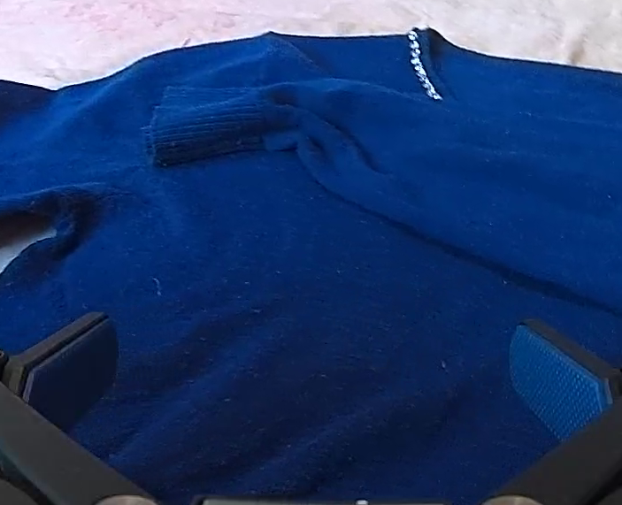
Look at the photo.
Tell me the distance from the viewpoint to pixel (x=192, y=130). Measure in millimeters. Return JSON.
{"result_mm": 300}

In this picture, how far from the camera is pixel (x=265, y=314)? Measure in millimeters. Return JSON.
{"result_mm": 242}

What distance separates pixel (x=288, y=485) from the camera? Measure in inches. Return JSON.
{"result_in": 7.6}

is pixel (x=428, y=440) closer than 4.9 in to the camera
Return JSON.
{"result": false}

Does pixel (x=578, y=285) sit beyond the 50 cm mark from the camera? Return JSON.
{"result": false}

